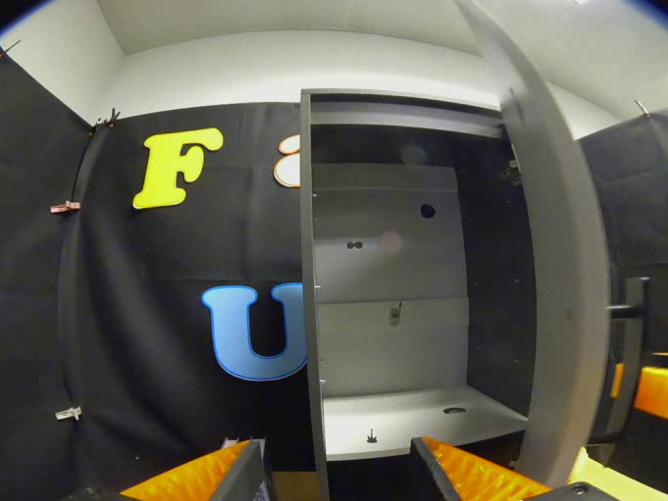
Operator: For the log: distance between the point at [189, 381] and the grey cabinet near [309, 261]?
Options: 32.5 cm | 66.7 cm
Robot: 66.7 cm
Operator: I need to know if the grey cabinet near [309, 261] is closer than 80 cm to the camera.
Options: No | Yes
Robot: Yes
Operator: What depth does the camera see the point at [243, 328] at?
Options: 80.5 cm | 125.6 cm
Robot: 80.5 cm
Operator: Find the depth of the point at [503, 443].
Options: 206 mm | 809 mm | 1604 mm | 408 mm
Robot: 408 mm
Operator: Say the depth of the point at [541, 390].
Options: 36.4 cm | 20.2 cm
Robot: 36.4 cm
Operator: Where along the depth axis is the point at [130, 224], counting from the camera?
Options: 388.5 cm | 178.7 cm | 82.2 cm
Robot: 82.2 cm
